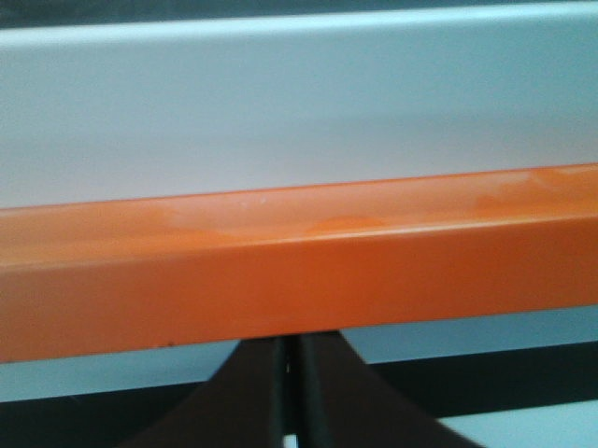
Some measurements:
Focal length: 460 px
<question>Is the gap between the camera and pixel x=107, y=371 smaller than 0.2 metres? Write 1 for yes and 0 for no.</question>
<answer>1</answer>
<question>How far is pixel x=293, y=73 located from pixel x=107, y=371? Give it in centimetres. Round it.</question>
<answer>approx 12 centimetres</answer>
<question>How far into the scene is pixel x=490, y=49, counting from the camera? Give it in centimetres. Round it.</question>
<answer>About 10 centimetres.</answer>
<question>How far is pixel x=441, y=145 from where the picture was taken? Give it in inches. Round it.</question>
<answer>Close to 4 inches.</answer>
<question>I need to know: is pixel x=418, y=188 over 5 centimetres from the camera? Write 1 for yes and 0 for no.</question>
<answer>1</answer>
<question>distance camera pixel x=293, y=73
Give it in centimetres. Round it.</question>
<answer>I'd estimate 10 centimetres.</answer>
